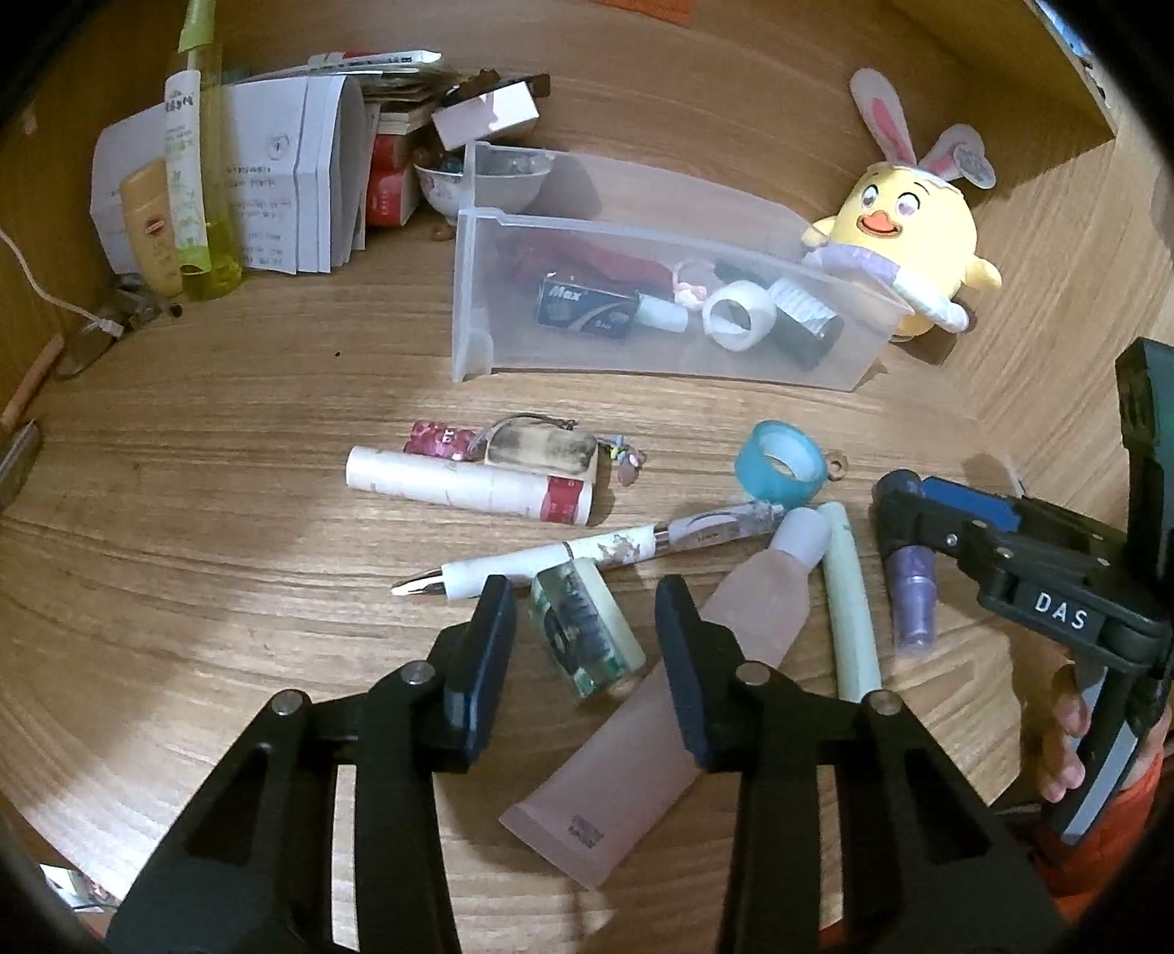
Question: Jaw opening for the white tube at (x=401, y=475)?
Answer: 1.5 cm.

